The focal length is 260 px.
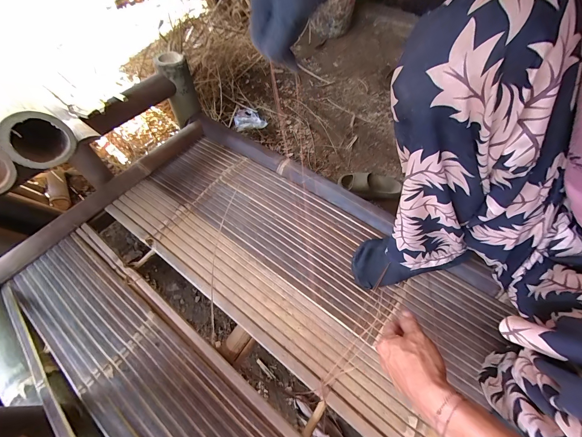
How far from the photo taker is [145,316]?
0.463m

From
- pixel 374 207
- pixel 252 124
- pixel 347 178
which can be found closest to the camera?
pixel 374 207

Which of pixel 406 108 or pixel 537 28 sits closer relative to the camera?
pixel 537 28

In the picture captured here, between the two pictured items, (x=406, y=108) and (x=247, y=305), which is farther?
(x=247, y=305)

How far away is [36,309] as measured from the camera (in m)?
0.482

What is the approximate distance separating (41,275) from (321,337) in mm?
564

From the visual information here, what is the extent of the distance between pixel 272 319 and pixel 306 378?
0.107 m

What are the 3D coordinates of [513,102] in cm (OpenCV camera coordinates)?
(15.8, -8.2, 18.5)

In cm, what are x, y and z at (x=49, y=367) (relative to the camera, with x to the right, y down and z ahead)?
(-40.0, 24.6, 43.2)

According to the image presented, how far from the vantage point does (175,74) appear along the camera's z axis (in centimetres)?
66.0

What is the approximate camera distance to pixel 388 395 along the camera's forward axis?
1.358 ft

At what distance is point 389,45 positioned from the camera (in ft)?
5.038

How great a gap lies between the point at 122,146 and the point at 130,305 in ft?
2.639

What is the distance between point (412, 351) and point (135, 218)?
0.587 metres

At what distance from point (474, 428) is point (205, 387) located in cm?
34.9

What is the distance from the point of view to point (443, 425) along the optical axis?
253mm

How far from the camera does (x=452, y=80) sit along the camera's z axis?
0.630 feet

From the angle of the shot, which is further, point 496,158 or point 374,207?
point 374,207

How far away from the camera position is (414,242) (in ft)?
1.257

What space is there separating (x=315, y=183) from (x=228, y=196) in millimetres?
211

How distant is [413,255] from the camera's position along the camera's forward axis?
410mm

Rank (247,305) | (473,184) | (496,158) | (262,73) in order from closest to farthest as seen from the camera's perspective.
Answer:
(496,158), (473,184), (247,305), (262,73)

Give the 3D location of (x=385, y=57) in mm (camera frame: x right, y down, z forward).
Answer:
(539, -916, 1487)
